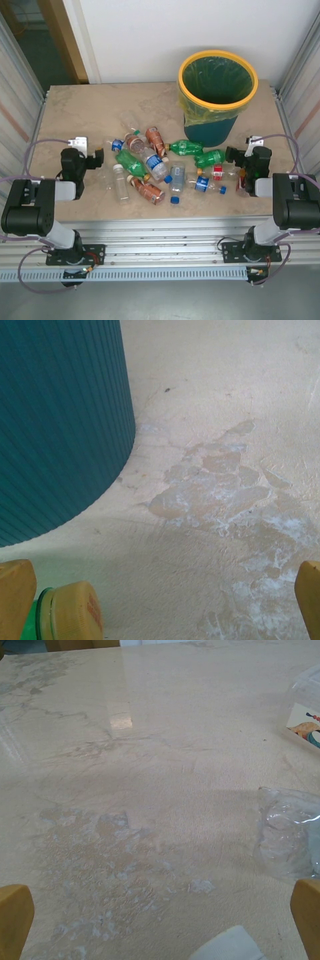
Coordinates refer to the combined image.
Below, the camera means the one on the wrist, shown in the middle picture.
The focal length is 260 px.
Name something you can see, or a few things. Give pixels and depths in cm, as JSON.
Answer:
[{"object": "green bottle", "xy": [65, 610], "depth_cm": 10.5}]

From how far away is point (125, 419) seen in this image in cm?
18.7

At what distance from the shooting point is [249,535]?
0.160 metres

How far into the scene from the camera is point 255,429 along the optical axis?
213 millimetres

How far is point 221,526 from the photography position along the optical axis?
16.6 centimetres

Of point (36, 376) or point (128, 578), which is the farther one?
point (128, 578)

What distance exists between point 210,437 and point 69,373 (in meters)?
0.126

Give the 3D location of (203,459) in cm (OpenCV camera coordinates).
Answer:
(3.4, -1.6, 20.1)

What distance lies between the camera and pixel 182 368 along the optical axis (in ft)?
0.916

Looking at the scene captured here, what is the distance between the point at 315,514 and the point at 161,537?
98 millimetres

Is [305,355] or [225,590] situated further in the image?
[305,355]

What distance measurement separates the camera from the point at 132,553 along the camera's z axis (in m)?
0.163

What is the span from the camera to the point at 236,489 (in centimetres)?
18.1

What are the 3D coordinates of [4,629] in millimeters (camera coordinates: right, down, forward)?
(-47, 45, 80)

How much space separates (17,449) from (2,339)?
0.047 m

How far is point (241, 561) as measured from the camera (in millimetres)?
152

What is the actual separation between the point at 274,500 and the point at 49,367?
15.0cm

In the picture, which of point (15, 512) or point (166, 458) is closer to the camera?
point (15, 512)
